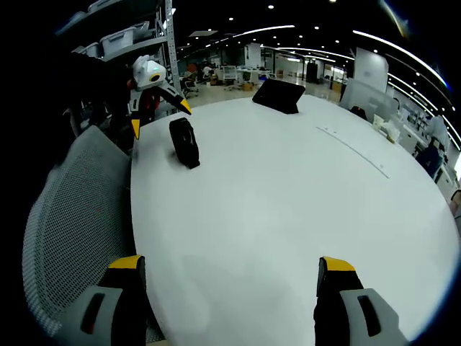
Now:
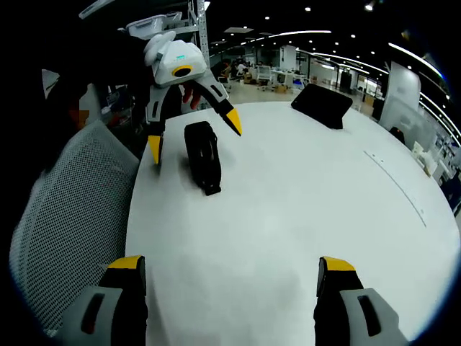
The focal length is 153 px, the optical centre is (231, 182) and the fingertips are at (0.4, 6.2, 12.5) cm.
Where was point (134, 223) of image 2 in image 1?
[135, 213]
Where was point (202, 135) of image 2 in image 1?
[183, 126]
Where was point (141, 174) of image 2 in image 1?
[135, 165]
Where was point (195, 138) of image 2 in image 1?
[179, 128]
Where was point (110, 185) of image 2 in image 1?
[109, 181]
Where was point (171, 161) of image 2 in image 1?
[159, 152]
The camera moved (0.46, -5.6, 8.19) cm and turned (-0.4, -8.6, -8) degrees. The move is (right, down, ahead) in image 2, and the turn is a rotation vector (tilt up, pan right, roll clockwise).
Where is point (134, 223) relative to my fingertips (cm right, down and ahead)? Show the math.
In image 1: (135, 213)
Lens distortion: too large to triangulate
Depth by eye ≈ 19.9 cm
Right of the camera ≈ -15.3 cm
Down from the camera ≈ 6.5 cm
Offset = (right, down, depth) - fingertips = (-15.3, 6.5, 19.9) - (0.4, 6.2, 12.5) = (-15.7, 0.3, 7.4) cm
If I closed now, would that point be between the fingertips? no
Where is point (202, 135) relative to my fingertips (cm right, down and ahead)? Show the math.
In image 1: (183, 126)
Lens distortion: too large to triangulate
Depth by eye ≈ 22.2 cm
Right of the camera ≈ -4.4 cm
Down from the camera ≈ -7.2 cm
Offset = (right, down, depth) - fingertips = (-4.4, -7.2, 22.2) - (0.4, 6.2, 12.5) = (-4.8, -13.4, 9.7) cm
If I closed now, would that point be between the fingertips? no
